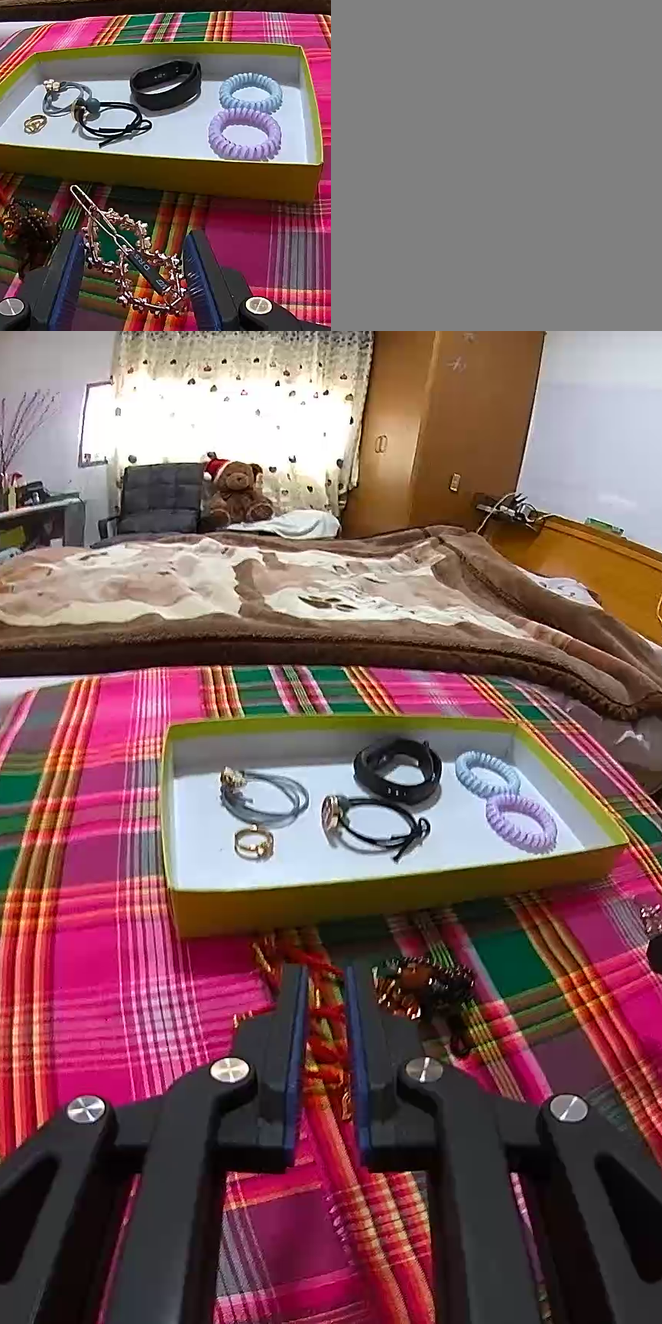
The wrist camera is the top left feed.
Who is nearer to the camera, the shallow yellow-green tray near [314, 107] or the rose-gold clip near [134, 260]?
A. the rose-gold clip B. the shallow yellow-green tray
A
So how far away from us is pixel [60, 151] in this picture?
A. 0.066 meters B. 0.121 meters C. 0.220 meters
C
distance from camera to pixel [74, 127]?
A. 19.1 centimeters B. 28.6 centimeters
B
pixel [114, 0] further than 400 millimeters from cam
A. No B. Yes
B
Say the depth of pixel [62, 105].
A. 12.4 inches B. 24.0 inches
A
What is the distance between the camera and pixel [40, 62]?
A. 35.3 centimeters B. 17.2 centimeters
A
